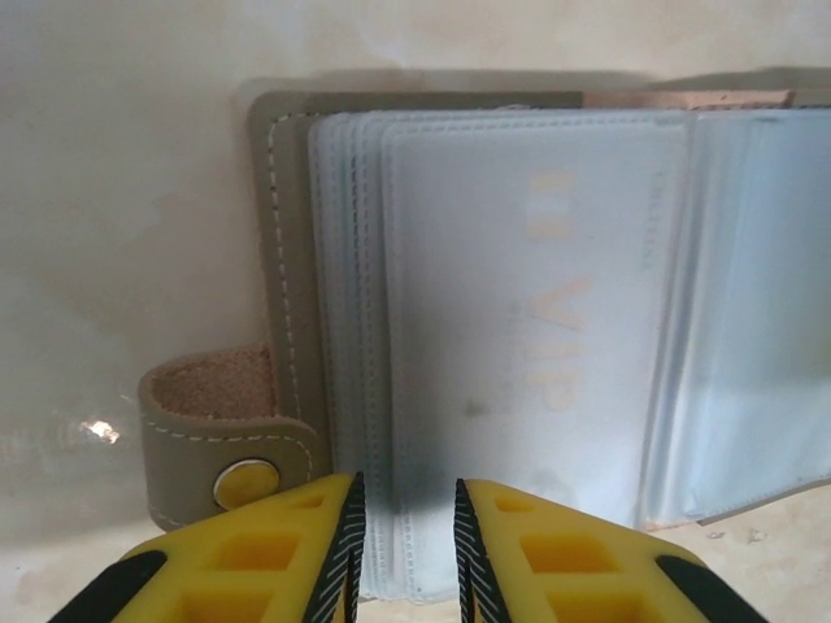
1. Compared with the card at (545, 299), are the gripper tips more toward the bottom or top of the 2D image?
The gripper tips are nearer the bottom of the 2D image than the card at (545, 299).
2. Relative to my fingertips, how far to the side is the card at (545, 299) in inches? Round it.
Right: 1 inch.
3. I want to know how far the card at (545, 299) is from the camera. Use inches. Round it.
About 4 inches.
